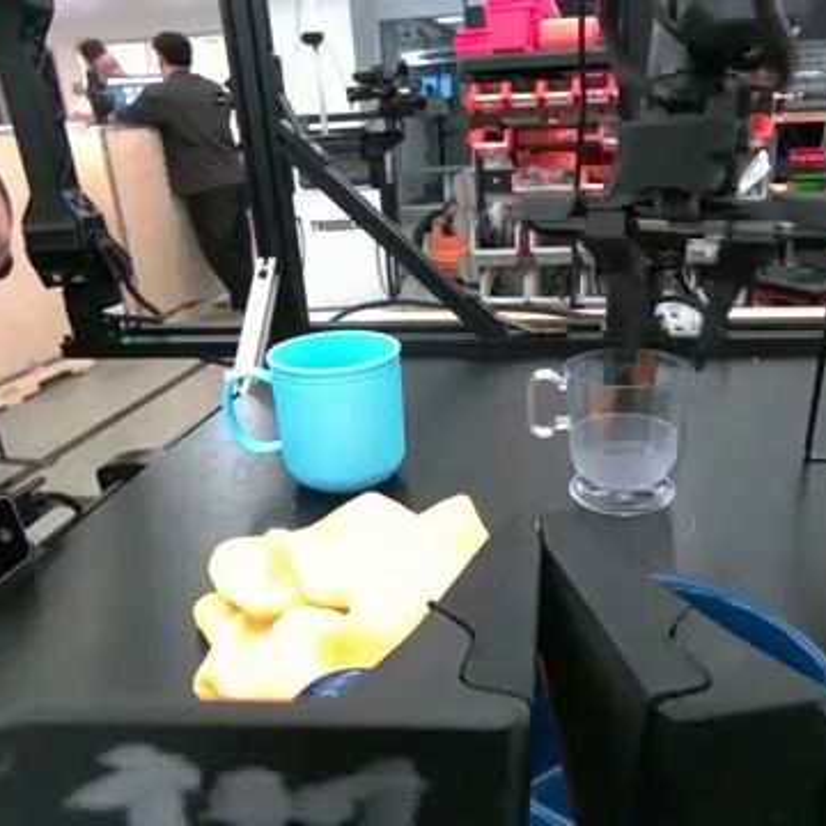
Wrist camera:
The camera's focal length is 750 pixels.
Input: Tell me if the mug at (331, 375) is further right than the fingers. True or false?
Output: false
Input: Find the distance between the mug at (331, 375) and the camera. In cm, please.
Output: 46
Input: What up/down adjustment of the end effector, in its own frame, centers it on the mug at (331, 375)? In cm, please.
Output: down: 8
